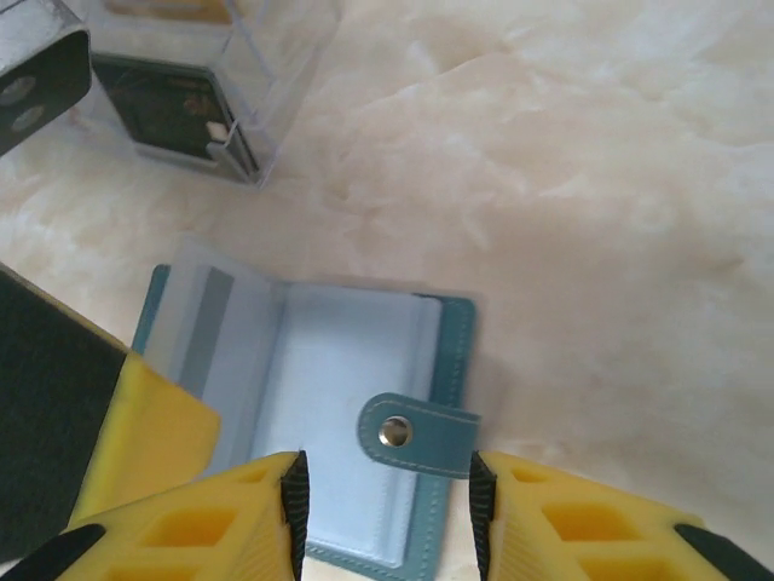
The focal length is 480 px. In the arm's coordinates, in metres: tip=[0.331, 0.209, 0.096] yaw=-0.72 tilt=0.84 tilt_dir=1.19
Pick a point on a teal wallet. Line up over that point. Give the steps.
Teal wallet: pixel (342, 374)
Going straight down, the gripper lands at: (458, 468)
Gap right in the picture: about -0.046 m
Gap up in the picture: about 0.034 m
Picture right, in the arm's axes = (cos(yaw), sin(yaw)) = (cos(-0.72), sin(-0.72)) = (0.752, -0.659)
Picture up, in the arm's axes = (-sin(yaw), cos(yaw)) = (0.659, 0.752)
Move = gap right * picture right + gap up * picture up = -0.046 * (0.752, -0.659) + 0.034 * (0.659, 0.752) = (-0.012, 0.056) m
Target = tip + move = (0.331, 0.209) + (-0.012, 0.056) = (0.319, 0.265) m
Length of the move = sqrt((-0.012)^2 + 0.056^2) = 0.057 m
Lined up to begin with (within 0.02 m)? 0.057 >= 0.02, so no
